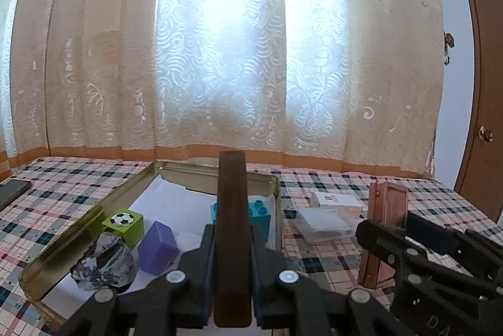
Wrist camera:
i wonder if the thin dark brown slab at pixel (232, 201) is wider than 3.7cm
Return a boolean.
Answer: False
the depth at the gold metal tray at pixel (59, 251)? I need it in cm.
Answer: ~16.4cm.
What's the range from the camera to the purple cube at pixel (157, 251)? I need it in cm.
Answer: ~19.2cm.
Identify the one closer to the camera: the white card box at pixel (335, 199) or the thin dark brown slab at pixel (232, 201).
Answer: The thin dark brown slab.
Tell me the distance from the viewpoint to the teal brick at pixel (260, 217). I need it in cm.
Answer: ~25.0cm.
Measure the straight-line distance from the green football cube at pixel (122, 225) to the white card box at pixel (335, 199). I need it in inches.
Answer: ~11.8in.
